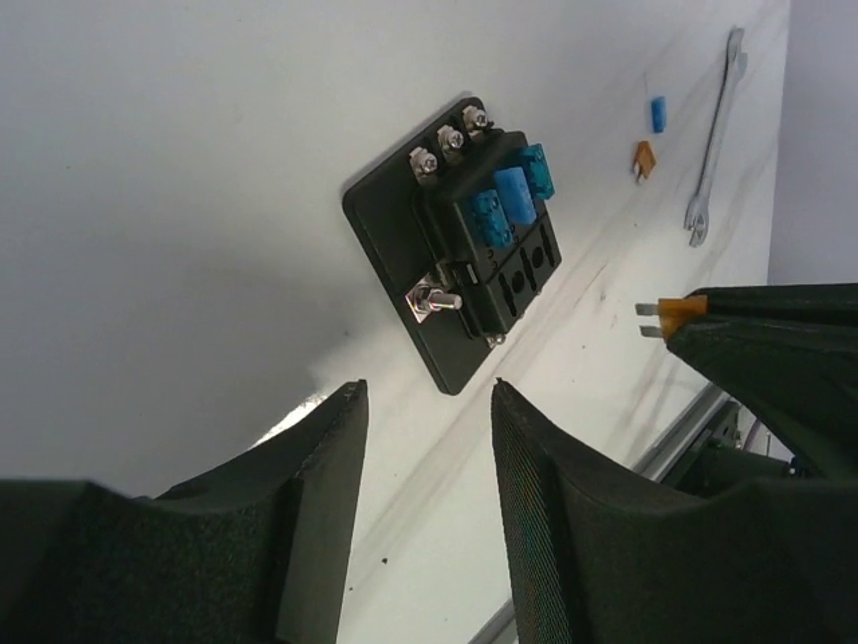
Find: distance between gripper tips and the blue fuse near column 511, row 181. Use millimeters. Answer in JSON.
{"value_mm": 75}
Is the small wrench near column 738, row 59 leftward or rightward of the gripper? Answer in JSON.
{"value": "right"}
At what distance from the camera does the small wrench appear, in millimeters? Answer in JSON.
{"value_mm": 389}
